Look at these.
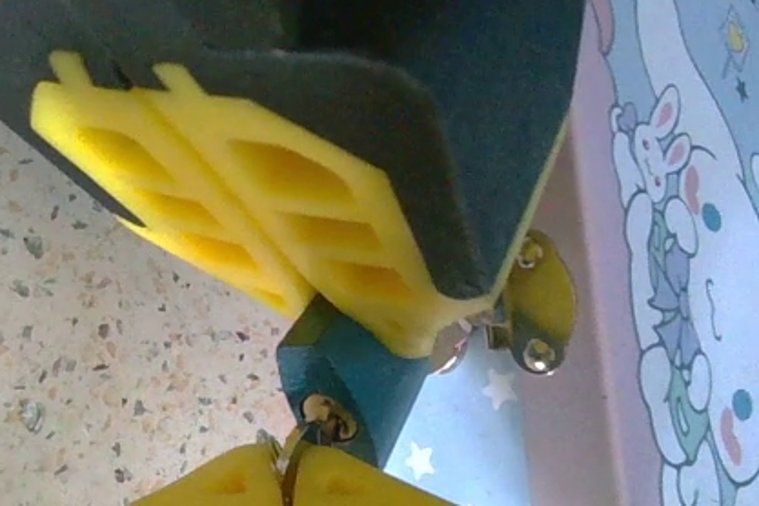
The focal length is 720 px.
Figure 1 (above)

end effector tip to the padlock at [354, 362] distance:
0.7 inches
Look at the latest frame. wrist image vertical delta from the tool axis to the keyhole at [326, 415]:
up 0.3 inches
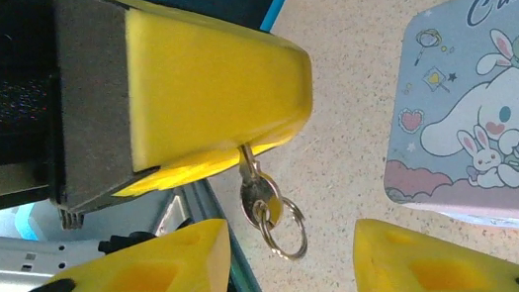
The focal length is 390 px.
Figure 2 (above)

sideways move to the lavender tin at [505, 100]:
right 4.2 inches
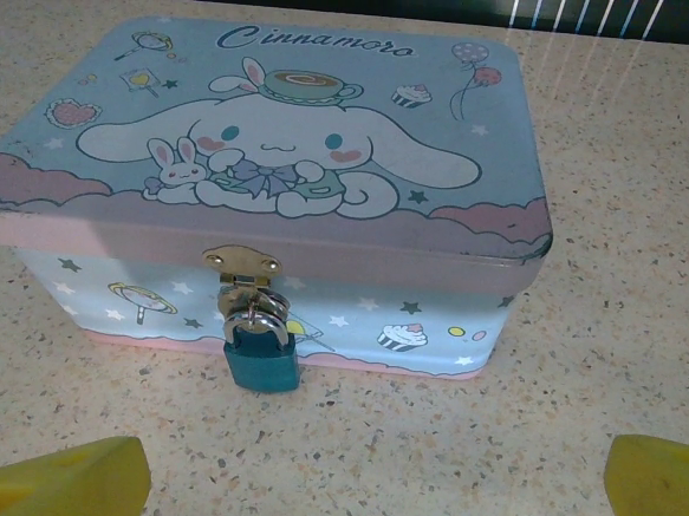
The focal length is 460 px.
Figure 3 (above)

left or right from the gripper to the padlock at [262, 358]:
left
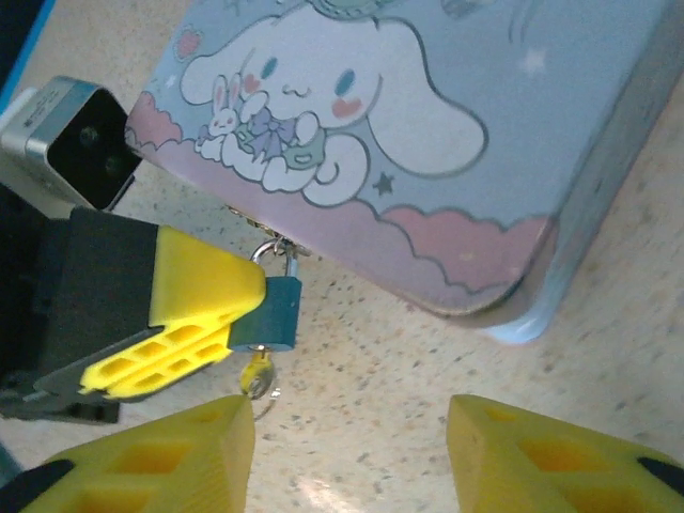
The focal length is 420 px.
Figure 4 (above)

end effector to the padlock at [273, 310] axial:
2.1 inches
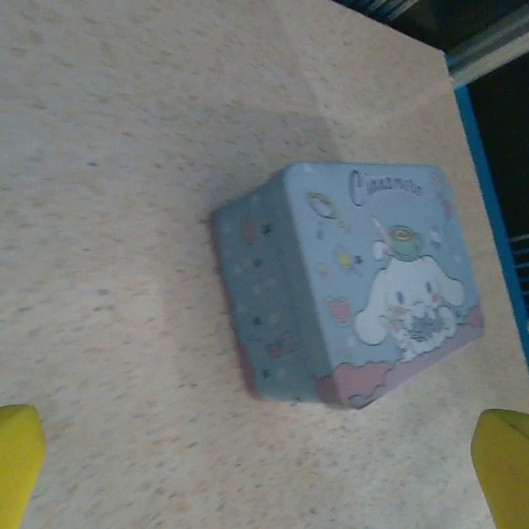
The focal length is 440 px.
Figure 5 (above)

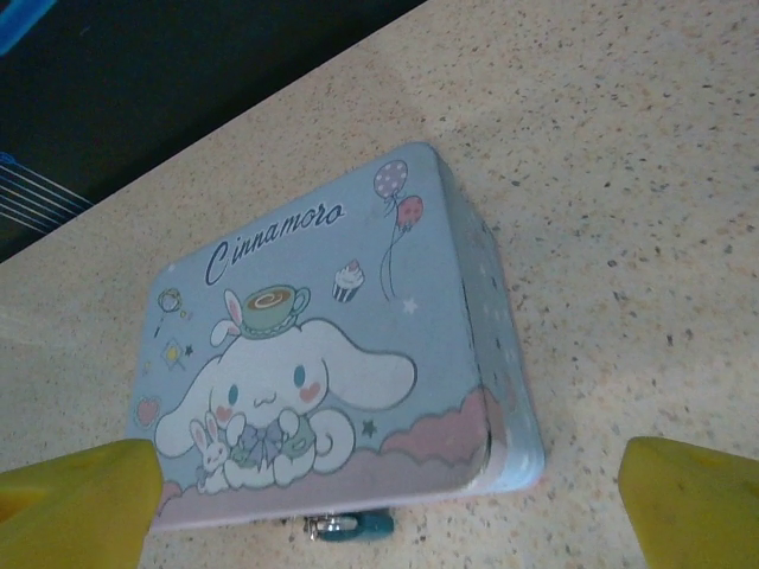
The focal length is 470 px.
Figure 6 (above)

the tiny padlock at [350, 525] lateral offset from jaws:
left 0.6 inches
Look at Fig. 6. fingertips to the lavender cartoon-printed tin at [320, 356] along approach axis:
2.9 inches
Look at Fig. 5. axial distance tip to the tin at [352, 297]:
5.1 inches
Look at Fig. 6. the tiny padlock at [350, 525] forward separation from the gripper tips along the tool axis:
2.3 inches
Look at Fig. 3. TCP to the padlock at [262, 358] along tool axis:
2.5 inches
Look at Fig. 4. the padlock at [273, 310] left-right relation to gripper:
left
